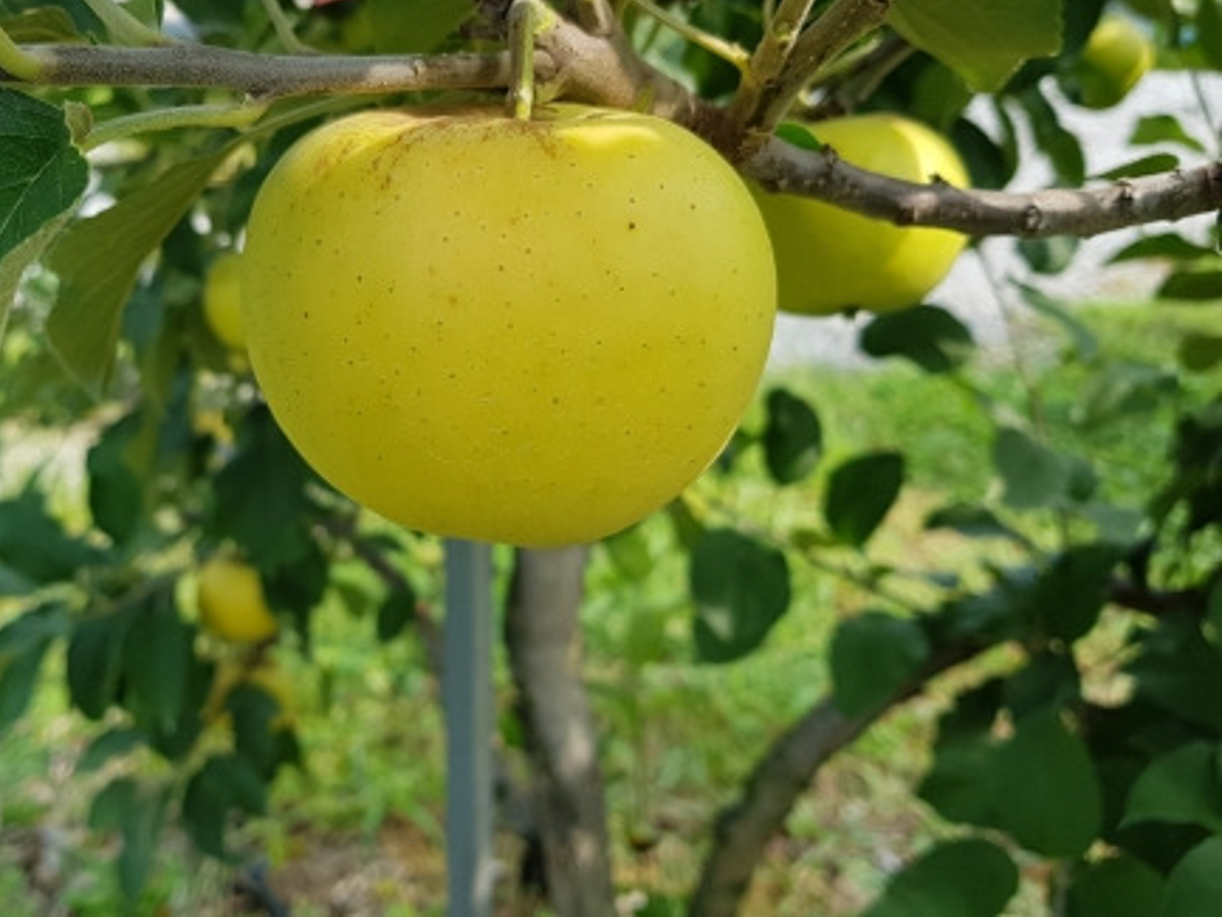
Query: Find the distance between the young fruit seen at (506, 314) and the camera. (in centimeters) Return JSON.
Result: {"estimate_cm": 33.8}
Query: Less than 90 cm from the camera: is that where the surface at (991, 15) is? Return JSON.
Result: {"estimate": true}
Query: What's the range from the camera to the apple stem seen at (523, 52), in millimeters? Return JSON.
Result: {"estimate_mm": 353}
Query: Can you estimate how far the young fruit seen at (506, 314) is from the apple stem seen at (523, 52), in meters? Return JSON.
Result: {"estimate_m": 0.043}
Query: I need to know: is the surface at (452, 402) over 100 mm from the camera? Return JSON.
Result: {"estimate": true}
